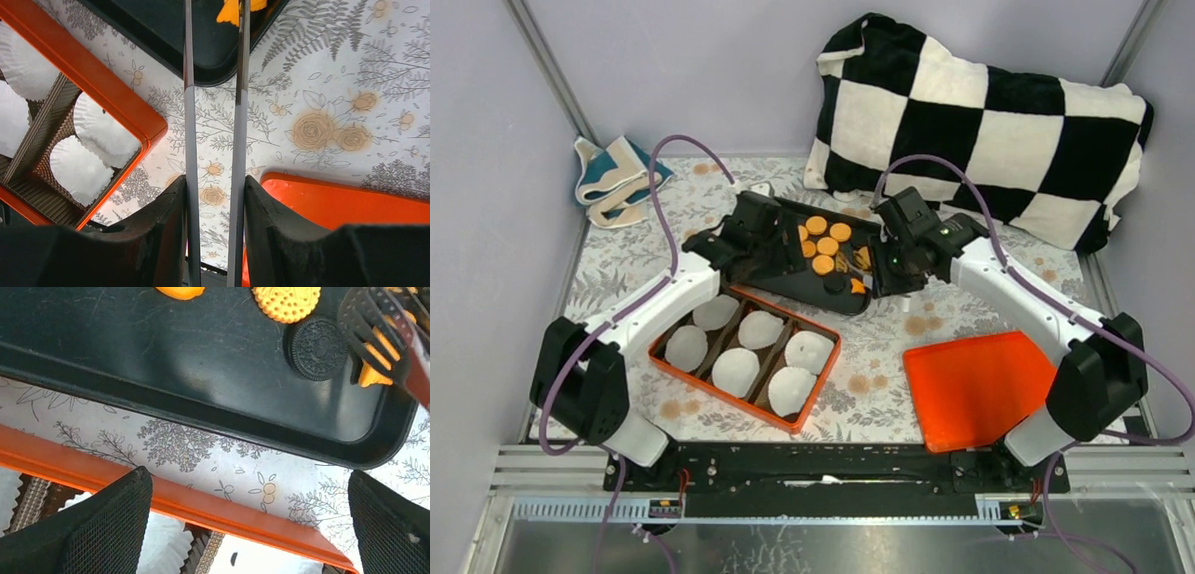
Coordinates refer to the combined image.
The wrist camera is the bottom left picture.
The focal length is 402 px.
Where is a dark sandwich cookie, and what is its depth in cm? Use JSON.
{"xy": [318, 346], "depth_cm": 28.9}
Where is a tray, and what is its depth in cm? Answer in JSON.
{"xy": [46, 319], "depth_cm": 23.7}
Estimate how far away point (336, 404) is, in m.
0.308
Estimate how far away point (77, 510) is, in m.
0.102
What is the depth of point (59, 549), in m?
0.080
